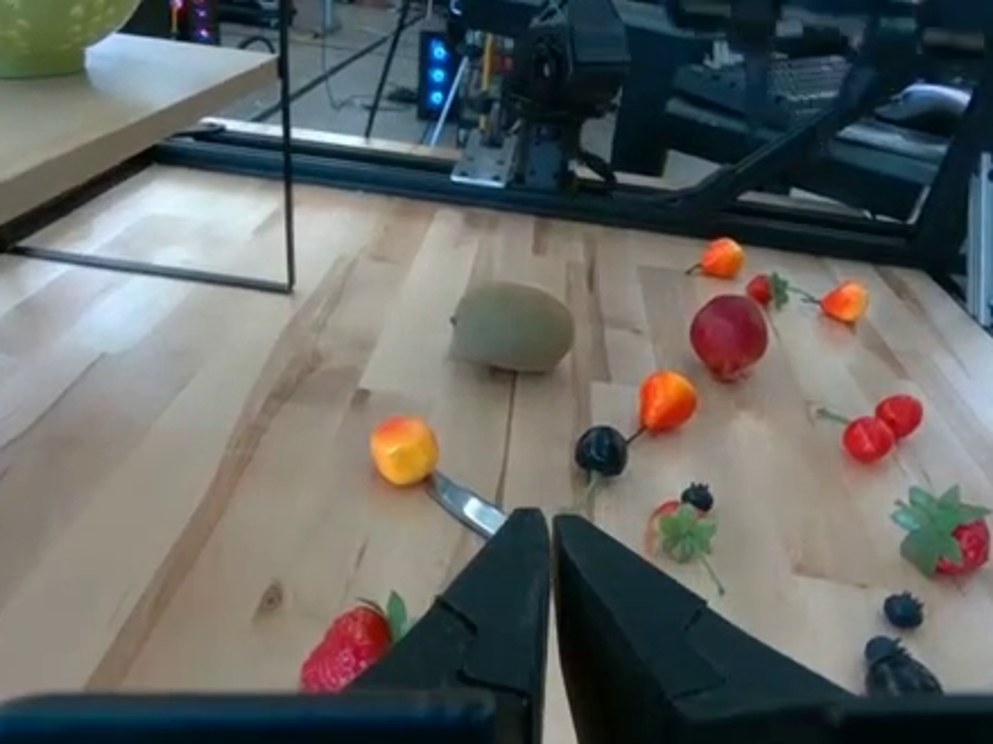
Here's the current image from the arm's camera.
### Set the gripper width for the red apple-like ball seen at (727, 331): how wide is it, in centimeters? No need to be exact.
About 5 centimeters.

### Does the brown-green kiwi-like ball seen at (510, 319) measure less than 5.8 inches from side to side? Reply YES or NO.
YES

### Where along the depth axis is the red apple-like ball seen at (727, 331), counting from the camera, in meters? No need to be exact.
The camera is 0.45 meters from the red apple-like ball seen at (727, 331).

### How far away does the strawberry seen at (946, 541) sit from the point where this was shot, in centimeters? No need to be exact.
About 32 centimeters.

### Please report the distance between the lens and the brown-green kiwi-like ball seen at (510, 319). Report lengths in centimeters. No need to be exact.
42 centimeters or so.

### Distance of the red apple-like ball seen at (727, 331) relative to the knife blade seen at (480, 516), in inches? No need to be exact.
About 8 inches.

